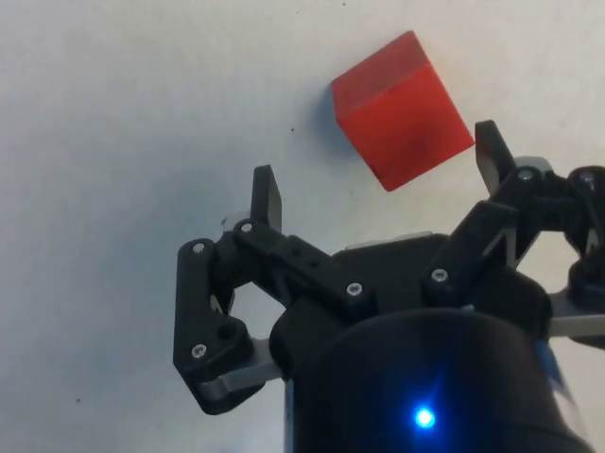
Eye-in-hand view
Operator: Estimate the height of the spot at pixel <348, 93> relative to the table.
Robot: Its height is 2.8 centimeters.
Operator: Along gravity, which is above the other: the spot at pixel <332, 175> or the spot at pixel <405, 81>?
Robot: The spot at pixel <405, 81> is higher.
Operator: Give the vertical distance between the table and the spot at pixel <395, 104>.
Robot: It's 5.1 centimeters up.
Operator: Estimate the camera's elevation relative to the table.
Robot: The camera is at 30.2 centimeters.
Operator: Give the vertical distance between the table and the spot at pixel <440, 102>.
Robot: It's 5.2 centimeters up.
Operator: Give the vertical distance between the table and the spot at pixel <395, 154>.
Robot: Its height is 5.0 centimeters.
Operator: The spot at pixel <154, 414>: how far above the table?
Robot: Its height is 0.0 centimeters.
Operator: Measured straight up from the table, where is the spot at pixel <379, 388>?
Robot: Its height is 23.0 centimeters.
